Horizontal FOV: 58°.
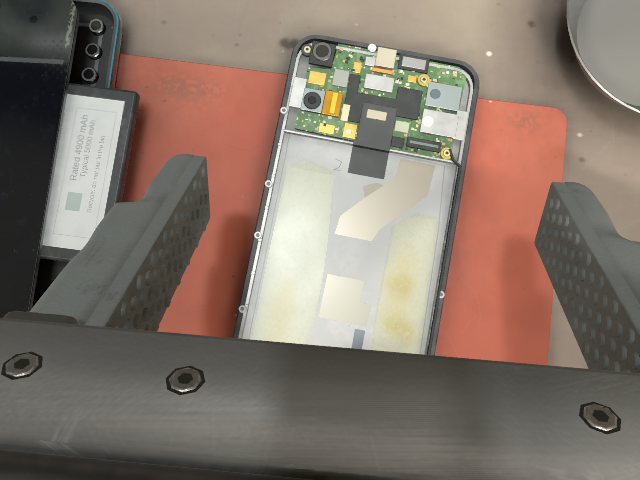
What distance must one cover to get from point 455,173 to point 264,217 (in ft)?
0.24

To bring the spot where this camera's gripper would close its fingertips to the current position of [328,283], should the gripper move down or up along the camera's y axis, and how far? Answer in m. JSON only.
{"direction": "down", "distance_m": 0.027}

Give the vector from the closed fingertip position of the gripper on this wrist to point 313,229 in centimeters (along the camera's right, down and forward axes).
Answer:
(-1.7, 0.7, 5.5)

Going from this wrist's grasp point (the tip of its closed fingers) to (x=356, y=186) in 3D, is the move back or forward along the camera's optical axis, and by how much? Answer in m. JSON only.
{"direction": "forward", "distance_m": 0.057}

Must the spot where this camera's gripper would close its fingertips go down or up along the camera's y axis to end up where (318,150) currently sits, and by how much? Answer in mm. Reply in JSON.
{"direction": "up", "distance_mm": 23}

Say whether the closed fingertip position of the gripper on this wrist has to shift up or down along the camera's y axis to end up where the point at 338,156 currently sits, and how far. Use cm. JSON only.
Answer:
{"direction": "up", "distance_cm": 2.1}

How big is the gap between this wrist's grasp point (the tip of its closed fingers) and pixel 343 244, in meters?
0.06

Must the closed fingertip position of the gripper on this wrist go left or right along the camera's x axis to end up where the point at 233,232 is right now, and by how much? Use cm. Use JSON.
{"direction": "left", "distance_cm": 4.8}

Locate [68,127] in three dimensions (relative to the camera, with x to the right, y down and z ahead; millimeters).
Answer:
(-93, -41, 214)

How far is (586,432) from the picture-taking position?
0.222 feet

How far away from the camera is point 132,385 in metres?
0.07

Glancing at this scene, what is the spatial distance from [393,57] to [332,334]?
108 millimetres

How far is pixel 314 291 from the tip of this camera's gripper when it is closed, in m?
0.06

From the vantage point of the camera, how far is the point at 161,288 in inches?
4.98

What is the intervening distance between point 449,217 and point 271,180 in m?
0.07

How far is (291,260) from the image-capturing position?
0.710 ft

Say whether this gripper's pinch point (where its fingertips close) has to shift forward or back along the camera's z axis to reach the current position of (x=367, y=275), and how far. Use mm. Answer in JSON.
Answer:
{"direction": "forward", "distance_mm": 53}

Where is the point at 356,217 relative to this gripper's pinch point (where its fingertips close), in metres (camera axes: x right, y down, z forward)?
(-0.001, 0.003, 0.055)

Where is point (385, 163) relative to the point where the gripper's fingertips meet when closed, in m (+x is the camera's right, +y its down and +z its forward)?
(0.010, -0.018, 0.058)

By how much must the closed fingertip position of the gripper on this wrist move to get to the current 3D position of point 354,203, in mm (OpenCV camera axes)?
(-2, -3, 56)
